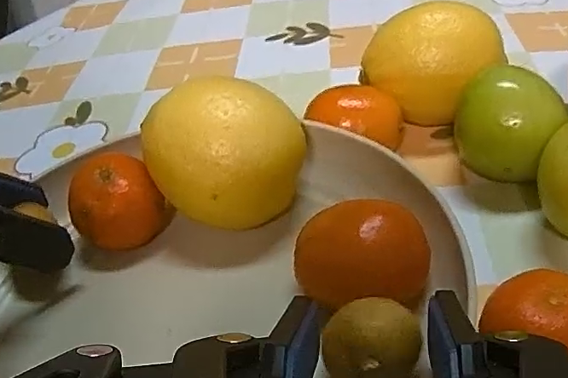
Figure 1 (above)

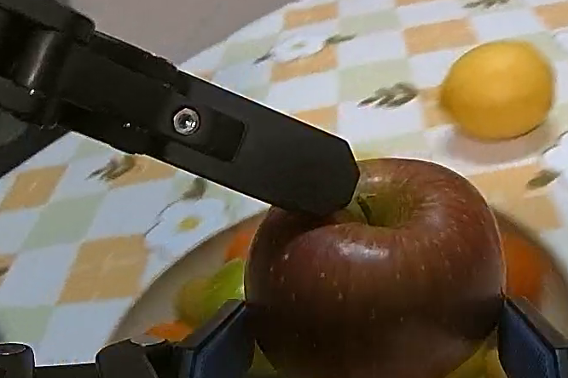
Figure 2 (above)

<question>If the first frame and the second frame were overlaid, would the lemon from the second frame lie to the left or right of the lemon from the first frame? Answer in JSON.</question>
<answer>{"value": "right"}</answer>
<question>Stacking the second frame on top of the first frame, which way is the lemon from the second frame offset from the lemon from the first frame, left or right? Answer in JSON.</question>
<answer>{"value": "right"}</answer>
